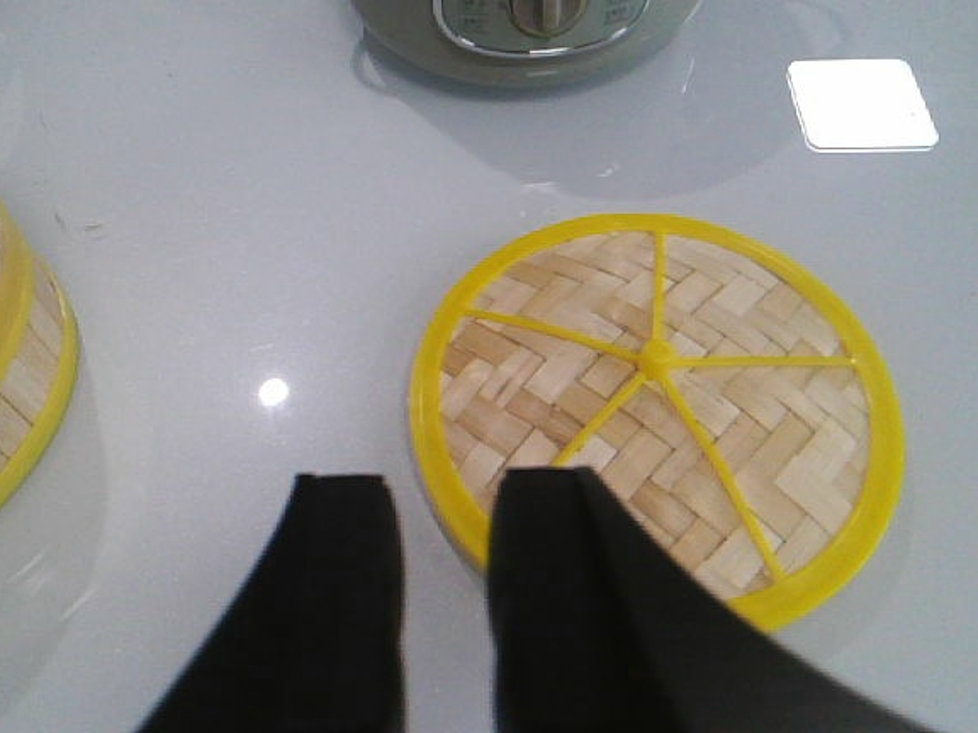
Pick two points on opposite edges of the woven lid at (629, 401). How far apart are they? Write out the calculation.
Physical span ≈ 21.8 cm
Edges: (419, 355), (902, 462)
Span in pixels = √((902 - 419)² + (462 - 355)²) = 495 px
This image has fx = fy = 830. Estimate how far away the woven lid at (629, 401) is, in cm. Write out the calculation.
Depth = focal length × physical span / span in pixels = 830 × 21.8 / 495 = 36.6 cm
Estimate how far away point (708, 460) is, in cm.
35.2
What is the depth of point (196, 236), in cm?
48.4
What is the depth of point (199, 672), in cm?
7.7
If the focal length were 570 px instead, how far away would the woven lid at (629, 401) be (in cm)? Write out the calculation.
Depth = focal length × physical span / span in pixels = 570 × 21.8 / 495 = 25.1 cm
